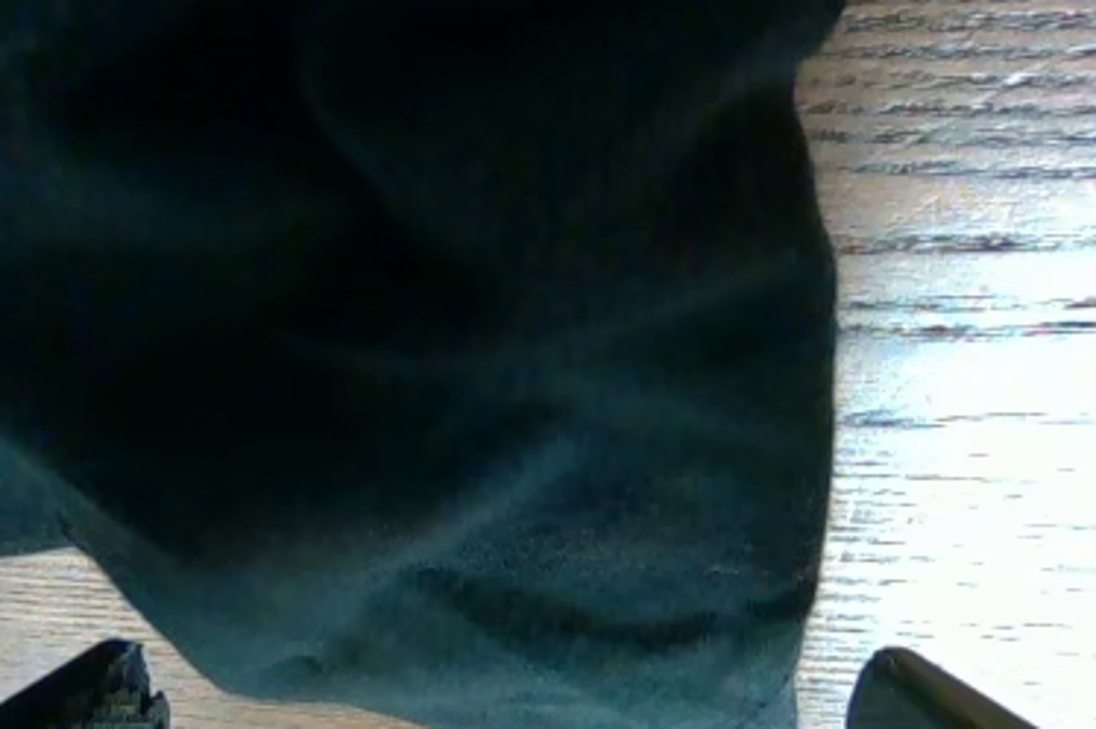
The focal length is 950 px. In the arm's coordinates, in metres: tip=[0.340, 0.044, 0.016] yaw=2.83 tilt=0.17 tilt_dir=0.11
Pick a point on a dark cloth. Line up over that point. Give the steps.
Dark cloth: at (194, 197)
Spot straight below the gripper: (505, 666)
Offset right in the image ≈ -0.026 m
Offset up in the image ≈ 0.048 m
Image right, in the arm's axes = (cos(yaw), sin(yaw)) = (cos(2.83), sin(2.83)) = (-0.952, 0.307)
Image up, in the arm's axes = (-sin(yaw), cos(yaw)) = (-0.307, -0.952)
Move = offset right × image right + offset up × image up = -0.026 × (-0.952, 0.307) + 0.048 × (-0.307, -0.952) = (0.010, -0.054) m
Goal = tip + move = (0.340, 0.044) + (0.010, -0.054) = (0.350, -0.010) m
Length of the move = √(0.010² + (-0.054)²) = 0.055 m
Lined up already (within 0.02 m)? 0.055 ≥ 0.02, so no
